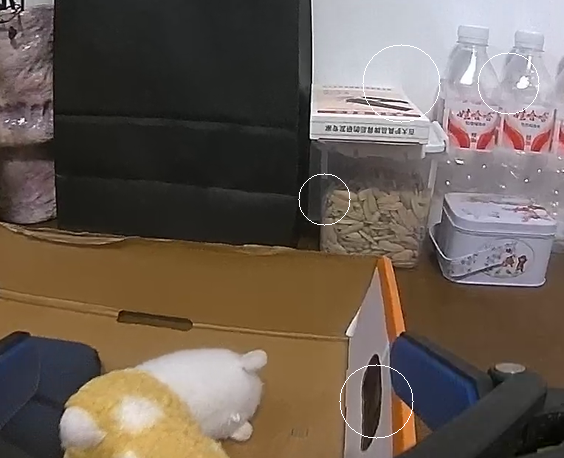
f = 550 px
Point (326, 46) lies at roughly 56.7 centimetres from the camera.
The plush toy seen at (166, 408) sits 24.3 centimetres from the camera.
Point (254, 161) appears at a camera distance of 50.3 centimetres.
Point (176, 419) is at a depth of 24.0 centimetres.
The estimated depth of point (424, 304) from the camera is 45.5 centimetres.
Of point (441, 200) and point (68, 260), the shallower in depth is point (68, 260).
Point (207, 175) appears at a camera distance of 51.7 centimetres.
